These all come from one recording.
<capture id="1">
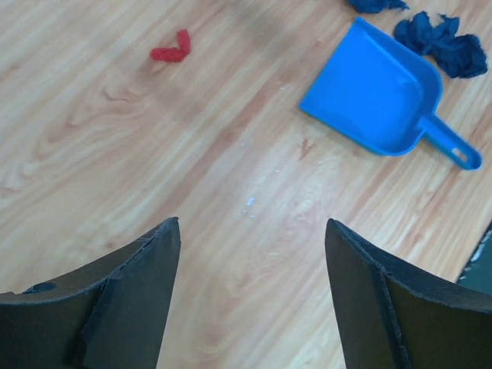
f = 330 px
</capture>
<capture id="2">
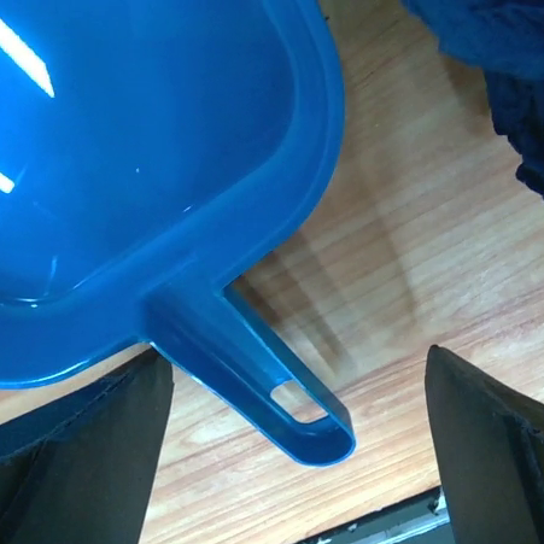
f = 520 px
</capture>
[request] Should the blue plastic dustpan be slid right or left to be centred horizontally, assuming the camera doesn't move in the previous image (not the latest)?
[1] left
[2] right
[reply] [1]
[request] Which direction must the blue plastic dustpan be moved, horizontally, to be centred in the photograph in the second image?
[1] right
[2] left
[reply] [1]
